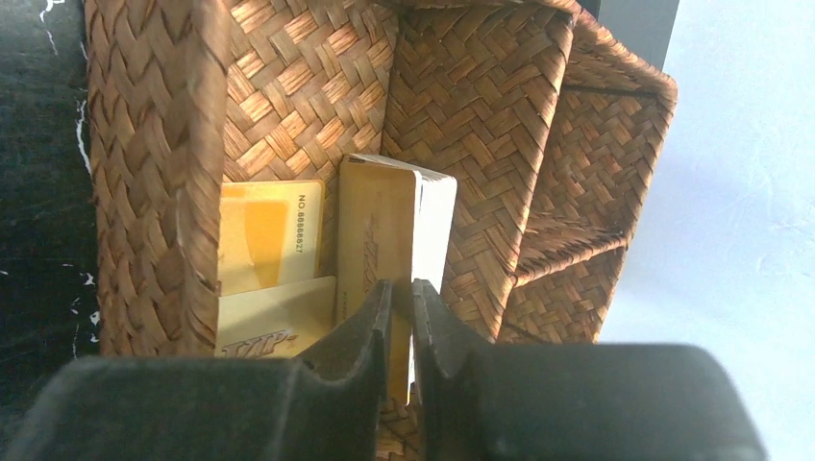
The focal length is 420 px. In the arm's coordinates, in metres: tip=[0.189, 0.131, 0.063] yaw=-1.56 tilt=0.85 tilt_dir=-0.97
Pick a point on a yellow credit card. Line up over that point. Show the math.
Yellow credit card: pixel (270, 210)
Where the gripper would land: (352, 264)
Error right in the image ≈ -0.023 m
Error up in the image ≈ 0.024 m
Image right, in the arm's axes = (cos(yaw), sin(yaw)) = (cos(-1.56), sin(-1.56)) = (0.011, -1.000)
Image up, in the arm's axes = (-sin(yaw), cos(yaw)) = (1.000, 0.011)
Move = error right · image right + error up · image up = -0.023 · (0.011, -1.000) + 0.024 · (1.000, 0.011) = (0.024, 0.023) m
New position = tip + move = (0.189, 0.131) + (0.024, 0.023) = (0.213, 0.154) m
Distance to move = √(0.024² + 0.023²) = 0.033 m
Lined up already (within 0.02 m)? 0.033 ≥ 0.02, so no
